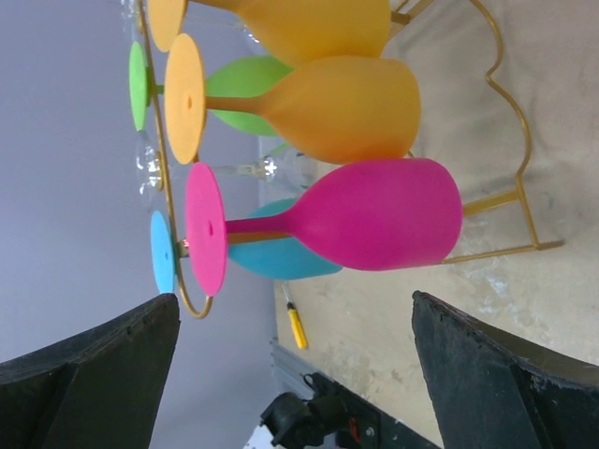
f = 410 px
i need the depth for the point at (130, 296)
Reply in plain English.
Relative to the camera, the point at (130, 296) sits at a depth of 827 millimeters.
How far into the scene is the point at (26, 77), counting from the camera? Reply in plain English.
The distance from the camera to the point at (26, 77) is 722 millimeters.
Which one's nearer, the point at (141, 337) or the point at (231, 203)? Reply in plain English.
Of the two, the point at (141, 337) and the point at (231, 203), the one nearest the camera is the point at (141, 337).
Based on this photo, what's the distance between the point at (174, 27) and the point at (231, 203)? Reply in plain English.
The point at (174, 27) and the point at (231, 203) are 637 millimeters apart.
